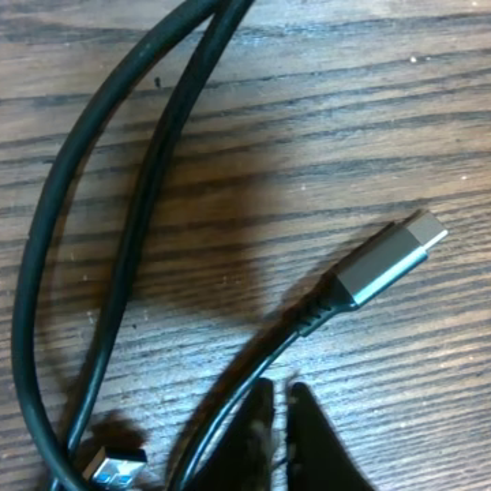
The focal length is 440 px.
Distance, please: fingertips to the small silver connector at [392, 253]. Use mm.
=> ~43 mm.
